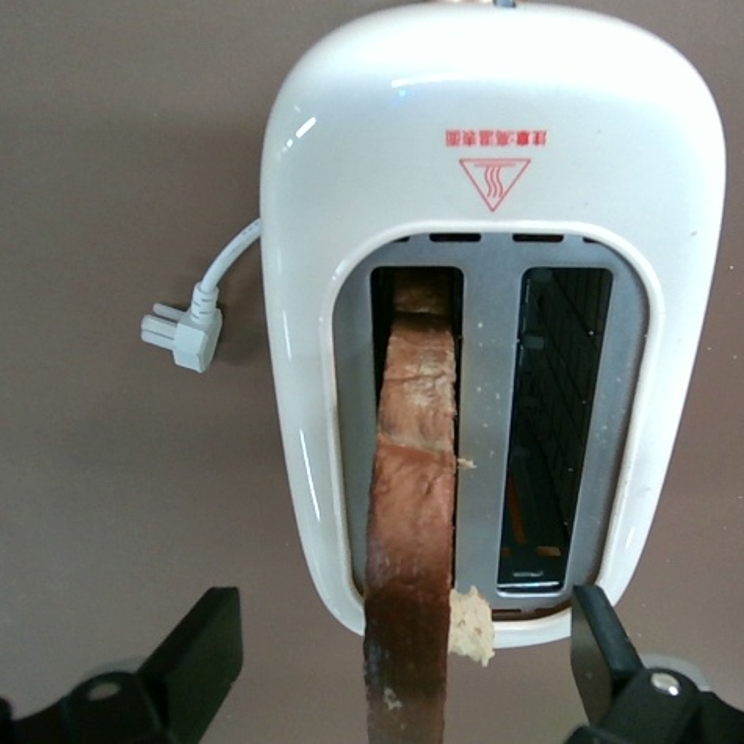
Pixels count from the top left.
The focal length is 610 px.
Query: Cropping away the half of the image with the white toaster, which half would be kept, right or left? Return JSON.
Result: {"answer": "left"}
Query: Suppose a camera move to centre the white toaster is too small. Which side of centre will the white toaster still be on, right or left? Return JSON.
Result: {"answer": "right"}
